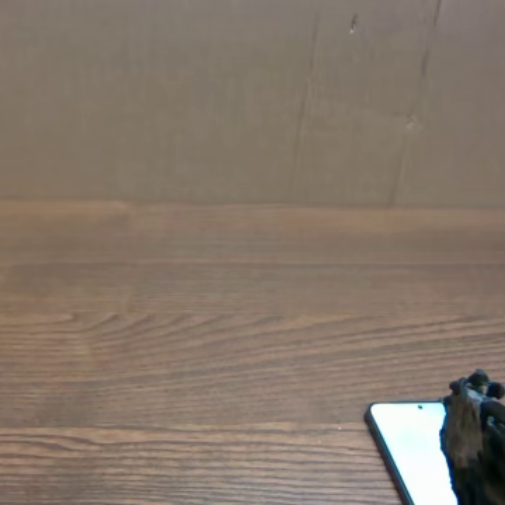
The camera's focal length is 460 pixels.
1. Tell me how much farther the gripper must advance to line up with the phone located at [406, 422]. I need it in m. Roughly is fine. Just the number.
0.15
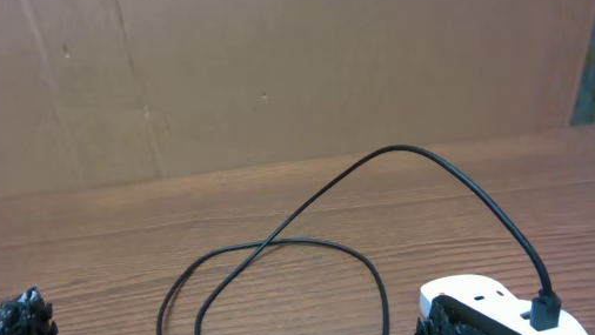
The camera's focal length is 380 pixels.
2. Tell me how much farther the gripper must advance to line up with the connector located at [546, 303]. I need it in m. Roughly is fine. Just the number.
0.09
